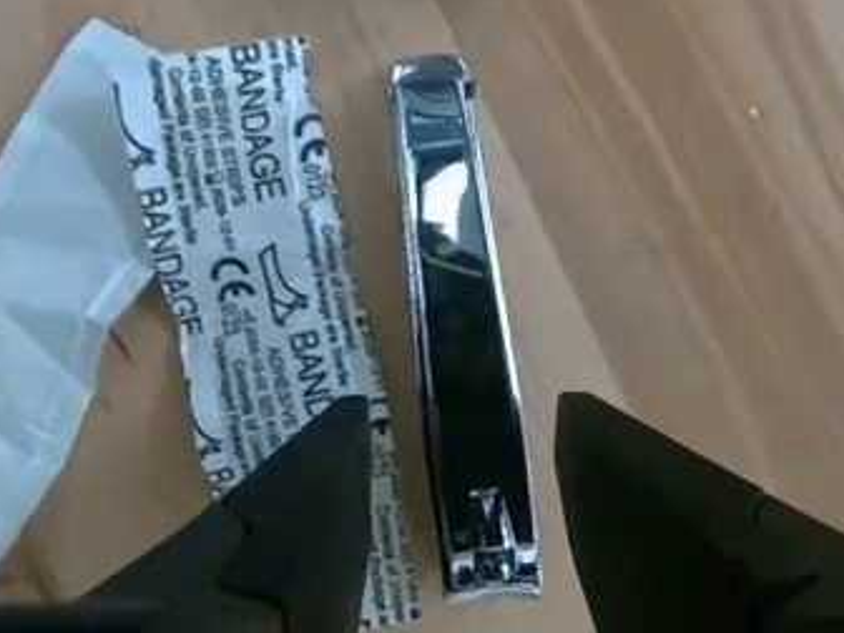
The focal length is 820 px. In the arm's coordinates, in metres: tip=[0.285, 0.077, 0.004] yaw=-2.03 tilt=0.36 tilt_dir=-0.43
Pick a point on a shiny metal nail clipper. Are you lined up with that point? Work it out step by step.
Shiny metal nail clipper: at (450, 257)
Going straight down, the gripper lands at: (471, 412)
Gap right in the picture: about -0.003 m
Gap up in the picture: about 0.022 m
Picture right, in the arm's axes = (cos(yaw), sin(yaw)) = (cos(-2.03), sin(-2.03)) = (-0.443, -0.896)
Picture up, in the arm's axes = (-sin(yaw), cos(yaw)) = (0.896, -0.443)
Move = gap right * picture right + gap up * picture up = -0.003 * (-0.443, -0.896) + 0.022 * (0.896, -0.443) = (0.021, -0.007) m
Target = tip + move = (0.285, 0.077) + (0.021, -0.007) = (0.306, 0.070) m
Length of the move = sqrt(0.021^2 + (-0.007)^2) = 0.022 m
Lined up (within 0.02 m)? 0.022 >= 0.02, so no
